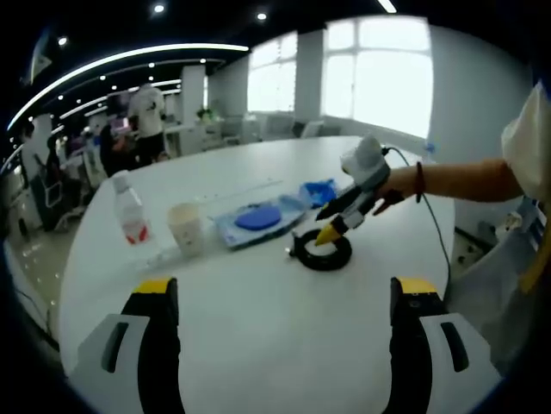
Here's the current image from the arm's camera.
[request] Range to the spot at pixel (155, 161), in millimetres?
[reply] ~1977 mm
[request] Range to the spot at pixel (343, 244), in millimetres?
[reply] ~334 mm
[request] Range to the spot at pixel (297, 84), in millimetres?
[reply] ~2753 mm
